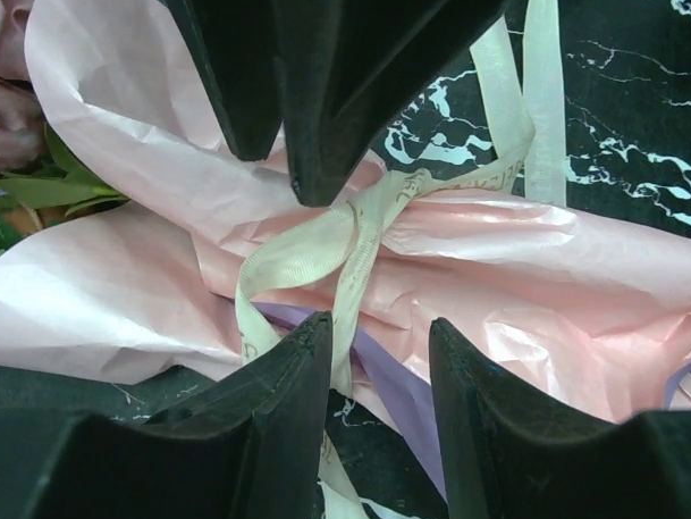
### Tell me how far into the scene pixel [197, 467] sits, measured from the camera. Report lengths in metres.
0.048 metres

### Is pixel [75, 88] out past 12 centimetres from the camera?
yes

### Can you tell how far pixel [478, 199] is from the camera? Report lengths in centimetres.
20.5 centimetres

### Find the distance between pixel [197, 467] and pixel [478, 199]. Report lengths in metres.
0.178 metres

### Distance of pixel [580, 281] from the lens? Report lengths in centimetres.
21.0 centimetres

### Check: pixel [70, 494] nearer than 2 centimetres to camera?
no

